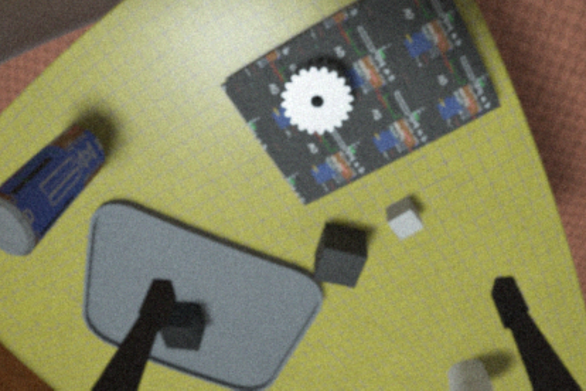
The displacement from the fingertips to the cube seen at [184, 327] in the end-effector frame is 157 mm left, 246 mm down and 192 mm forward.
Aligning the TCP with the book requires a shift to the right.
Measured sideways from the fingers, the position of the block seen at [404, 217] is 61 mm right.
